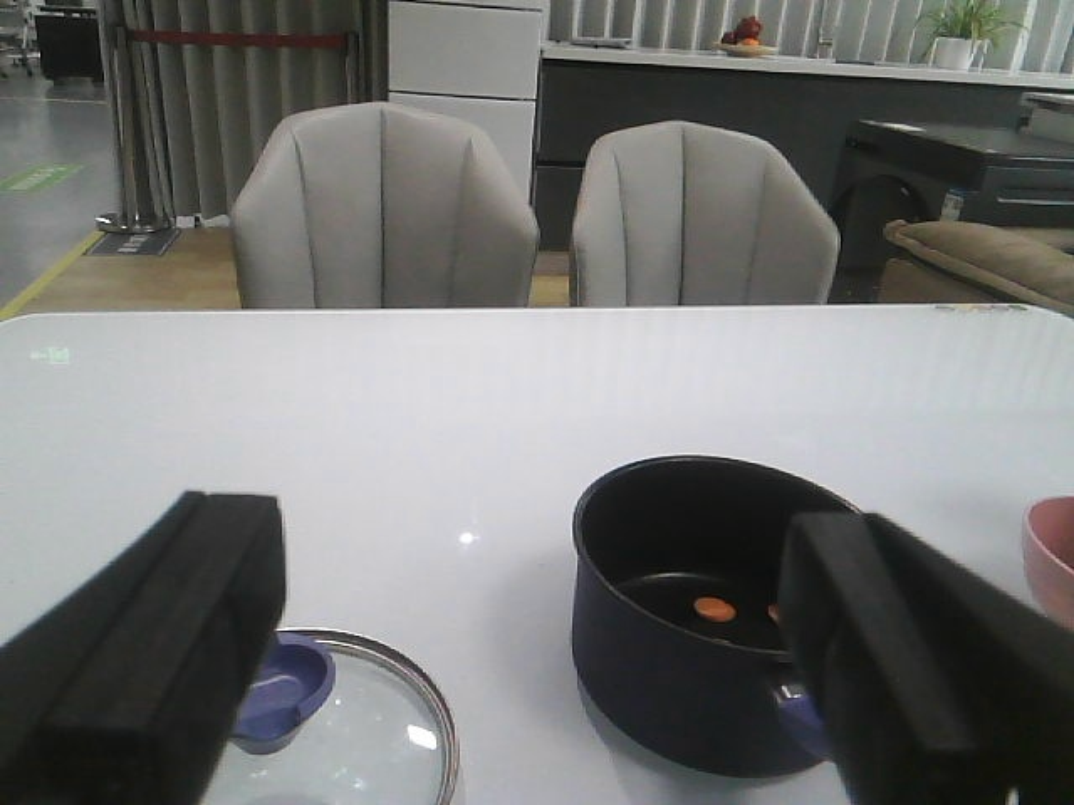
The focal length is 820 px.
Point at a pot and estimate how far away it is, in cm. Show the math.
Location: (677, 529)
Edges: (682, 762), (721, 458)
Size in the image = sqrt((721 - 682)^2 + (762 - 458)^2) = 306 px
Actual size ≈ 17.5 cm
Depth = focal length * actual size / size in the image = 820 * 17.5 / 306 = 46.9 cm
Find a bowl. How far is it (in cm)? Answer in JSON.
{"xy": [1049, 519], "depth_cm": 53.1}
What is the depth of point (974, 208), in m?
1.953
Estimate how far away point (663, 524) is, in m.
0.517
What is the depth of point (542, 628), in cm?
48.5
